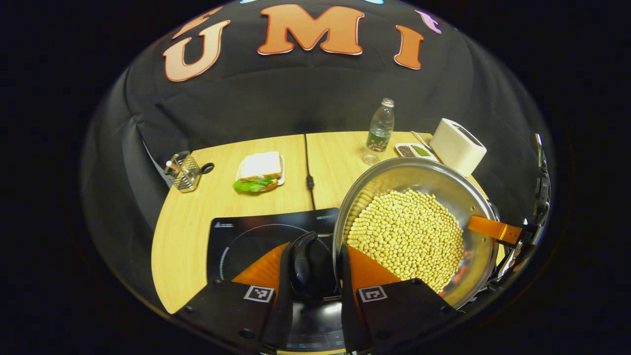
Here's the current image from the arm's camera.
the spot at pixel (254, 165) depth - 416 mm
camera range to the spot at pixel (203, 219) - 329 mm
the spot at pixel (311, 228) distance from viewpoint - 282 mm
